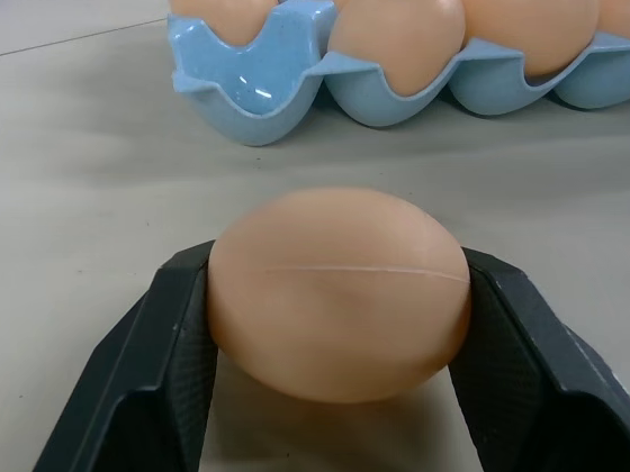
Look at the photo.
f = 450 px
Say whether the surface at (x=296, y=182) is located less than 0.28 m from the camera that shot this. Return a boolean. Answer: true
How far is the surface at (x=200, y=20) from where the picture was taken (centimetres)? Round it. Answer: 16 cm
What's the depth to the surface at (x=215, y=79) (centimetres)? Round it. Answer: 15 cm
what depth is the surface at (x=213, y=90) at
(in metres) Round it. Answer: 0.13 m
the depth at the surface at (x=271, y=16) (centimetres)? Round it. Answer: 16 cm
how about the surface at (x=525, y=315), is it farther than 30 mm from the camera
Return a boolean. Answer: true
